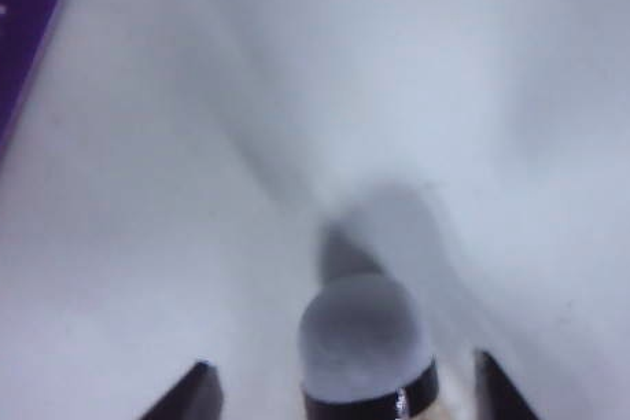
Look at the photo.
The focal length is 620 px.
Vertical offset of the shuttlecock at x=372, y=401 w.r.t. gripper axis, gripper frame. (in millimetres) Just the number. Use signs: + is up.
-18
how much left or right till im lined up with the shuttlecock at x=372, y=401
(in millimetres) Just the number. Count right as positive.
3
Teleop check — nudging the hand 20 millimeters forward, would it still be short of the shuttlecock at x=372, y=401? (yes/no)
no
